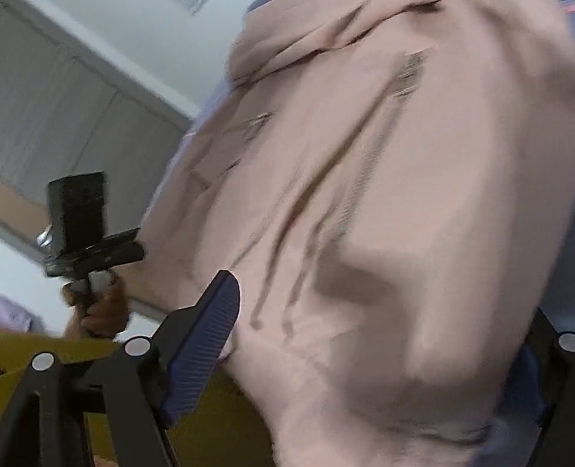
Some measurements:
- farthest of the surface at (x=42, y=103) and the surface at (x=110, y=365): the surface at (x=42, y=103)
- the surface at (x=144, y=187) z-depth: 5 feet
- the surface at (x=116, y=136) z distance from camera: 4 feet
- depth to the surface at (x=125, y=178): 5 feet
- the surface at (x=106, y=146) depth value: 4 feet
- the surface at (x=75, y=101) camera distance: 4 feet
